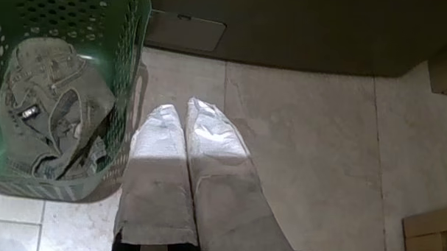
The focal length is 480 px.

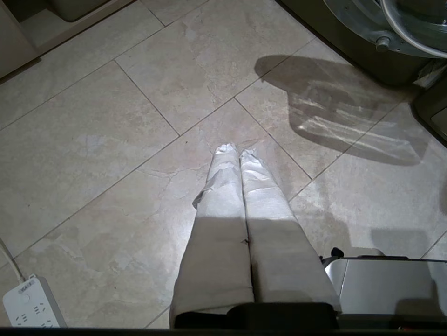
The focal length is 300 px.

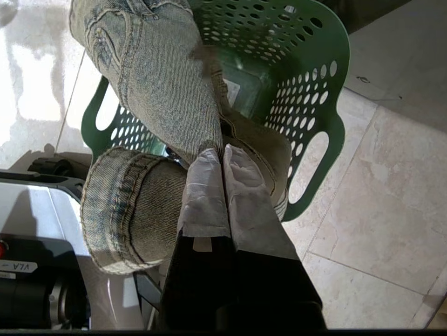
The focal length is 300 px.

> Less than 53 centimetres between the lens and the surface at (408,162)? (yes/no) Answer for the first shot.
no
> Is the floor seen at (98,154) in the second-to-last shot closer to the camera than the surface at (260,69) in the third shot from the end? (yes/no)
yes
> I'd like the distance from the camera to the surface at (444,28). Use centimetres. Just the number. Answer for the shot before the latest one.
47.9
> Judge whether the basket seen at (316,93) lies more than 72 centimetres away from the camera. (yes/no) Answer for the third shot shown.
no
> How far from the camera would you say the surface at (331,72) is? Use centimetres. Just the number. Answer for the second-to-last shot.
100.6
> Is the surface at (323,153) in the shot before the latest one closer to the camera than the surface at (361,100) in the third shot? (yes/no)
no
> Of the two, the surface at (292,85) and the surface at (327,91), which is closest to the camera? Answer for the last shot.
surface at (327,91)
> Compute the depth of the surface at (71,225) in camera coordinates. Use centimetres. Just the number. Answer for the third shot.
47.9
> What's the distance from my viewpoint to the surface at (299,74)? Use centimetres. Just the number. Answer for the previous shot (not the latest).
99.6
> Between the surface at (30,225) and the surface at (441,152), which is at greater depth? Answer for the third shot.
surface at (441,152)
